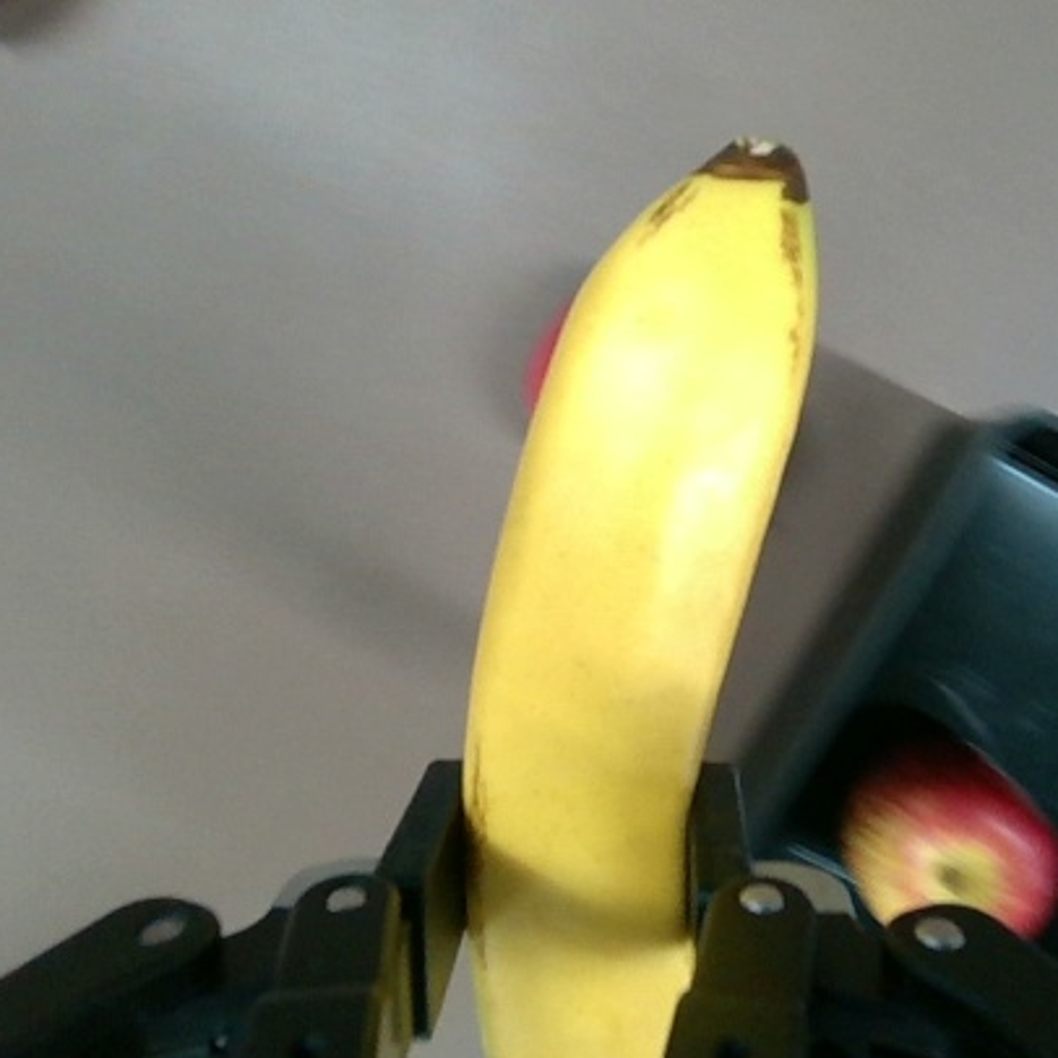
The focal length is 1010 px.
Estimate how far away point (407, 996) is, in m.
0.119
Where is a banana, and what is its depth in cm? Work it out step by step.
Position in the image: (634, 592)
Endpoints: (491, 585), (736, 634)
Size in the image = sqrt((736 - 491)^2 + (634 - 585)^2) = 250 px
Physical size ≈ 3.4 cm
Depth = focal length * physical size / size in the image = 1010 * 3.4 / 250 = 13.7 cm
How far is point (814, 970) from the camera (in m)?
0.106
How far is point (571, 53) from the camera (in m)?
0.385
